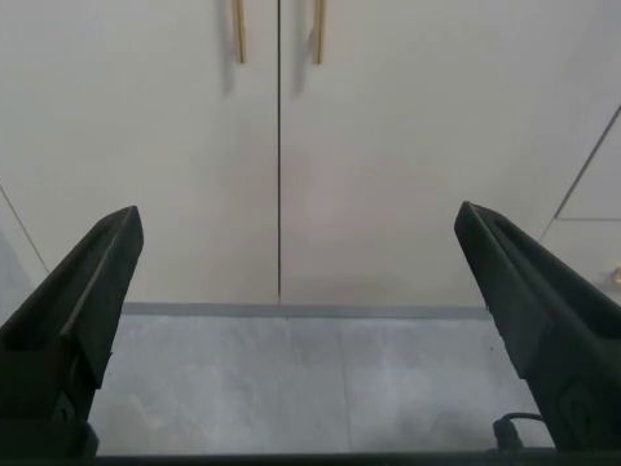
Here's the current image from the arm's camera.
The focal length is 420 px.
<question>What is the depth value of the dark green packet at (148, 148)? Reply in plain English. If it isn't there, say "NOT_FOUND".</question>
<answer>NOT_FOUND</answer>
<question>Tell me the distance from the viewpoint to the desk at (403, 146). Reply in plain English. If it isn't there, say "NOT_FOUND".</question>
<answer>NOT_FOUND</answer>
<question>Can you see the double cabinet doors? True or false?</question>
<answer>True</answer>
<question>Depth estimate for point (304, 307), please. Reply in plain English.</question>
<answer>Around 85.9 centimetres.</answer>
